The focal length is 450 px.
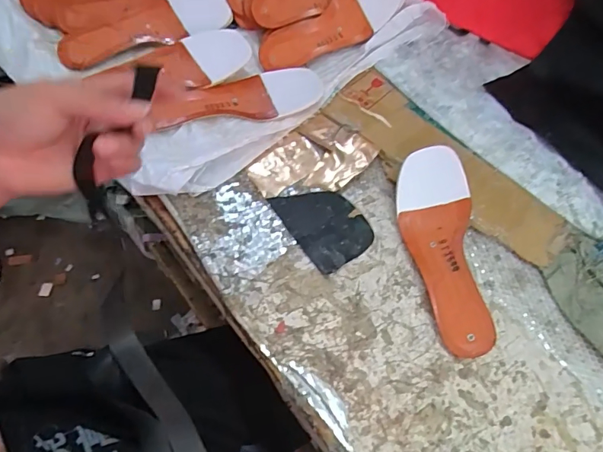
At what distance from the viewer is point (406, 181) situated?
495 mm

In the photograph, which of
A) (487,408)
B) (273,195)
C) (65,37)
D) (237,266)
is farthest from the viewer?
(65,37)

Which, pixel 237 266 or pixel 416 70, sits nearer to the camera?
pixel 237 266

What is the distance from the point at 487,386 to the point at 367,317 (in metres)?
0.125

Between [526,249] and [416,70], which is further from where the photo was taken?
[416,70]

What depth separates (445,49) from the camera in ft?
2.009

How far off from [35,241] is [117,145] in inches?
48.01

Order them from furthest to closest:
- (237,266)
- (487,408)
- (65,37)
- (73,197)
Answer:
(73,197)
(65,37)
(237,266)
(487,408)

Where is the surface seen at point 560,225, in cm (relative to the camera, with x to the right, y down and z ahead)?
(28.6, 0.0, 48.0)

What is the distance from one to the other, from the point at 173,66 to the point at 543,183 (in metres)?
0.485

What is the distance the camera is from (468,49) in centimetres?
61.2

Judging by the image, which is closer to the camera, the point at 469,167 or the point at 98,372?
the point at 98,372

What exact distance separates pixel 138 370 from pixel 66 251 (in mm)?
1029

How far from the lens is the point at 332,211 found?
50.1 cm

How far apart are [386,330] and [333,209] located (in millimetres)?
147

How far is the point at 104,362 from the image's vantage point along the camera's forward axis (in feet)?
1.370

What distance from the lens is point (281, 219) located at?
0.497 meters

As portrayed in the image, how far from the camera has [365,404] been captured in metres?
0.396

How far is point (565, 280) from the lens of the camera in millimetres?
454

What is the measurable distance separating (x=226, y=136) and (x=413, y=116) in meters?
0.236

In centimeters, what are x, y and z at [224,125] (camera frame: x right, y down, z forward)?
(-9.5, -12.6, 56.3)

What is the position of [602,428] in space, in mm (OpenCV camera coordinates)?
(267, 180, 385)

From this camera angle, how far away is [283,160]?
0.541 metres
